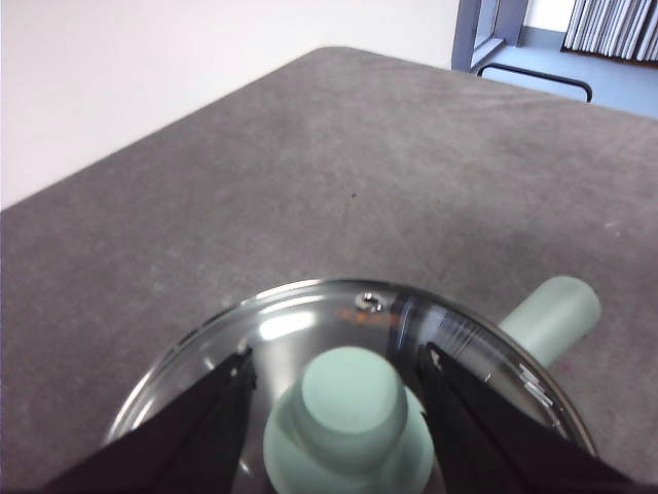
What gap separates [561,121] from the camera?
626 mm

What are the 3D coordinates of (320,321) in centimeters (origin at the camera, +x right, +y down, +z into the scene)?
(-0.7, 3.2, 20.1)

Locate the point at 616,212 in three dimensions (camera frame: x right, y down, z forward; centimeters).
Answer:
(28.6, -3.6, 48.1)

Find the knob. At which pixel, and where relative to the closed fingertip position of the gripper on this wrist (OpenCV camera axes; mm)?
(350, 413), offset (2, 13, -3)

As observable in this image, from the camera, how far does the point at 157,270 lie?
16.64 inches

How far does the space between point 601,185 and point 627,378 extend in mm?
253

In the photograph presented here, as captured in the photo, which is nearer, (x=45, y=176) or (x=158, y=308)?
(x=158, y=308)

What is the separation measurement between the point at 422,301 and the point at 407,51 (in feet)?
3.61

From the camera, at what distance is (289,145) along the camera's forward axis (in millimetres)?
586

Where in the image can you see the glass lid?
[309,329]

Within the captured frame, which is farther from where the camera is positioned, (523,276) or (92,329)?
(523,276)

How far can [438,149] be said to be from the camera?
0.58 metres

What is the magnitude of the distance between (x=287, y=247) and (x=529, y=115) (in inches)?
16.09

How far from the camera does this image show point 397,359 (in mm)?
188

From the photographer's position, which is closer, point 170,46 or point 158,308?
point 158,308

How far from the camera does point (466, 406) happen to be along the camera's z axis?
3.43 inches

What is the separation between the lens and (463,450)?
0.295ft

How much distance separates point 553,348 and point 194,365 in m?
0.17

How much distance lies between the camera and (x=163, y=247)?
44.5 cm
